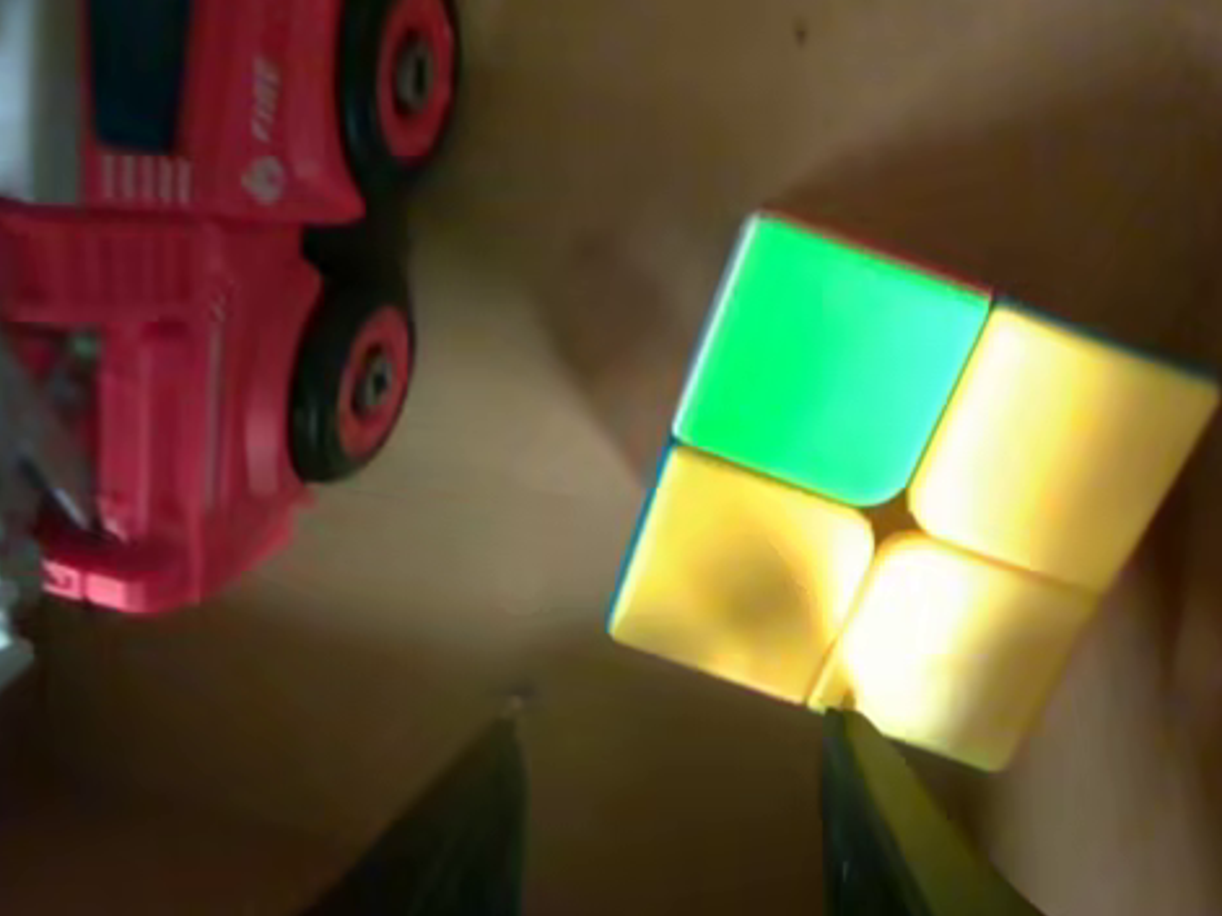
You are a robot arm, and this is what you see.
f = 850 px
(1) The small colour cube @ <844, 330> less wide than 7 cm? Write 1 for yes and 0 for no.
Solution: 1
